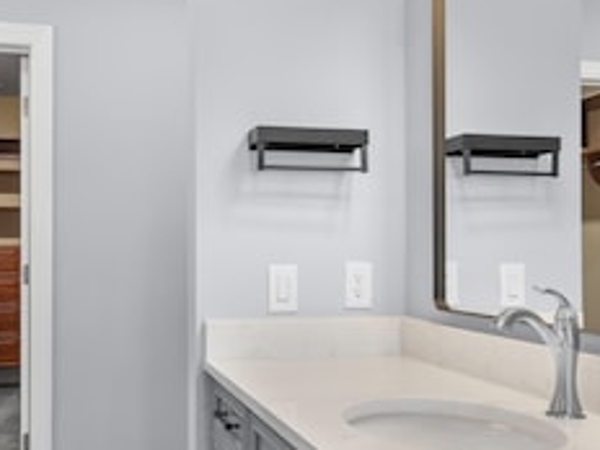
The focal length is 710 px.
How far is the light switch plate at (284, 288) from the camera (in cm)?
194.5
